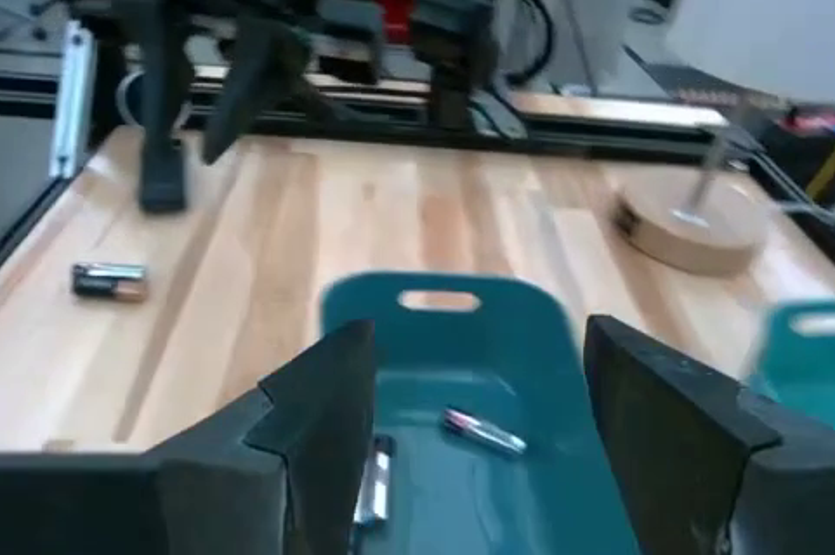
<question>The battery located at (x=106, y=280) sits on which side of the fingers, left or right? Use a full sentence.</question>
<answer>Measured against the claw, the battery located at (x=106, y=280) lies left.</answer>
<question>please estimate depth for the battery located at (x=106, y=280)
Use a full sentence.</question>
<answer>From the lens, the battery located at (x=106, y=280) is about 15.9 inches away.</answer>
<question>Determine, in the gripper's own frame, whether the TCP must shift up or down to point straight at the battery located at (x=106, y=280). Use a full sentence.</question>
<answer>For pointing at the battery located at (x=106, y=280), the required vertical shift in gripper coordinates is down.</answer>
